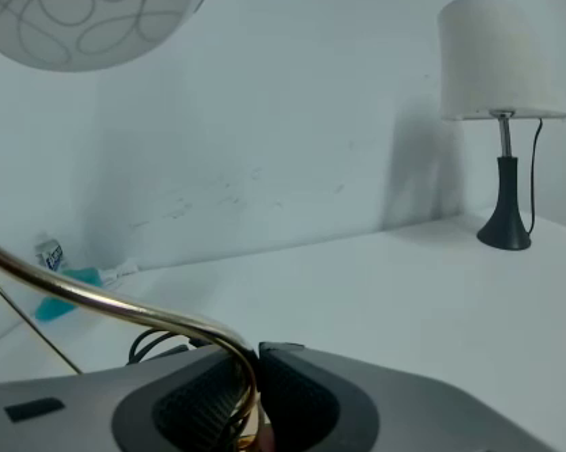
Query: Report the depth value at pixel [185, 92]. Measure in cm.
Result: Its depth is about 35.5 cm.
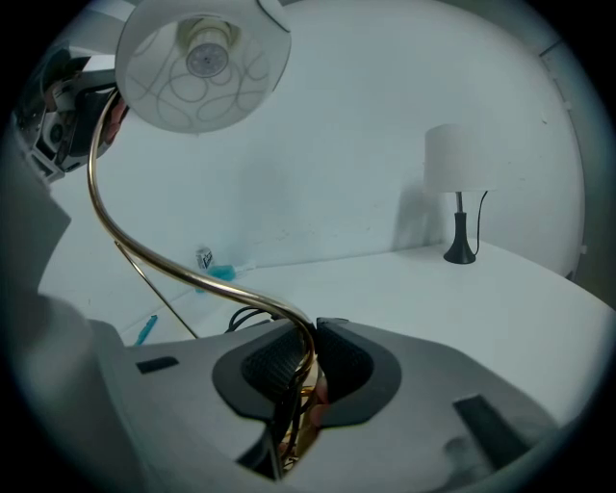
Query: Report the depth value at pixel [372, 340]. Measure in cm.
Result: Its depth is about 6.6 cm.
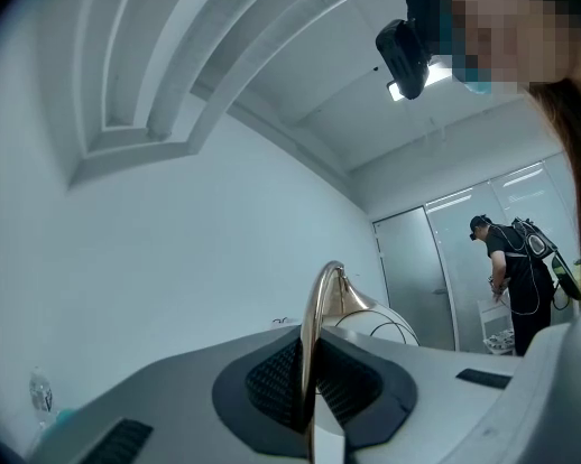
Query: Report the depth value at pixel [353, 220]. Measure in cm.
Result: Its depth is about 216.3 cm.
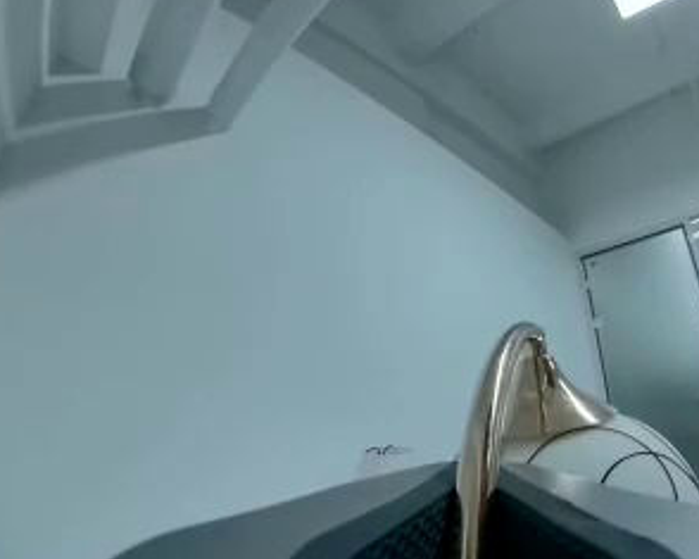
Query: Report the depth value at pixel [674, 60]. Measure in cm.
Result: Its depth is about 162.4 cm.
